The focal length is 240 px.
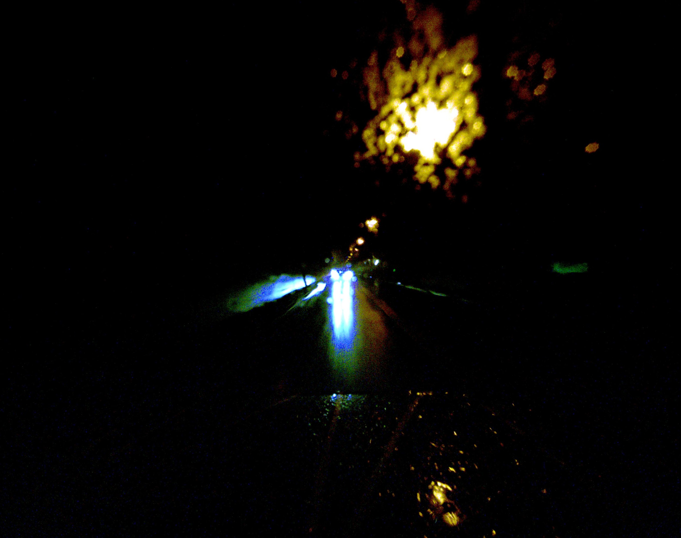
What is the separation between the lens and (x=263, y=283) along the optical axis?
10.7m

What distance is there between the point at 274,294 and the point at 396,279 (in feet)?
71.8

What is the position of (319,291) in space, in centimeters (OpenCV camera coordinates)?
(-173, 158, 1858)

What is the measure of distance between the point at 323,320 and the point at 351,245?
1012 inches

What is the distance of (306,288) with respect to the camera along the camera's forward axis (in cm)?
2056

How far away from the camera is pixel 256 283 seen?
9.73 meters

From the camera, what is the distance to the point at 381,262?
43.8 m

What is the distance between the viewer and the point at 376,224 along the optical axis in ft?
55.1

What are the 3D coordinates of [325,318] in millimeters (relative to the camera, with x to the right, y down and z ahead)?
(-577, 1629, 8278)

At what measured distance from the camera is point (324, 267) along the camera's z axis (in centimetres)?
4555

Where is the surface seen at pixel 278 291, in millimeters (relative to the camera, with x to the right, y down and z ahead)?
(-3356, 1068, 12769)

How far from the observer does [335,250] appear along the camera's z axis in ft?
141

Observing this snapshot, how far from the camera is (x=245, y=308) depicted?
27.2ft

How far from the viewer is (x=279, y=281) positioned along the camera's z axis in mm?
13292
